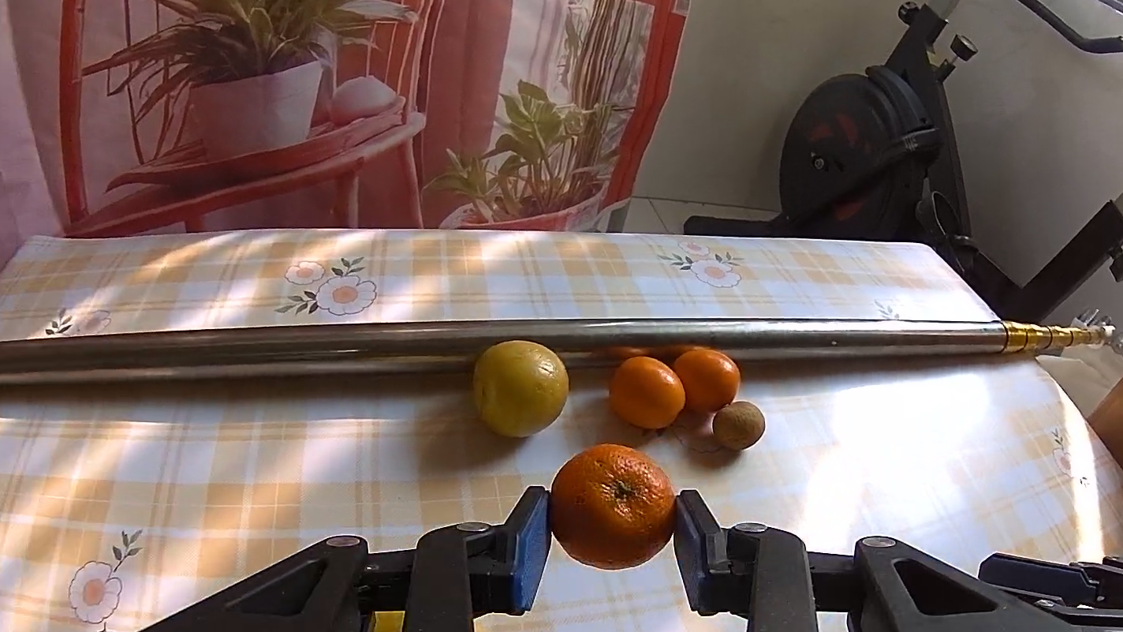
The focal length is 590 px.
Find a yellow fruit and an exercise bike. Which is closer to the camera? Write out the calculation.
Yellow fruit: at (521, 378), depth ~ 27.5 cm
Exercise bike: at (871, 168), depth ~ 109.4 cm
Comparison: 27.5 < 109.4
Closer: yellow fruit
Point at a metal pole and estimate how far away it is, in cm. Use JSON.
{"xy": [302, 349], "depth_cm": 27.7}
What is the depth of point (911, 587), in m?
0.082
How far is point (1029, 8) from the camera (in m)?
0.847
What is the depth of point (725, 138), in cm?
142.8
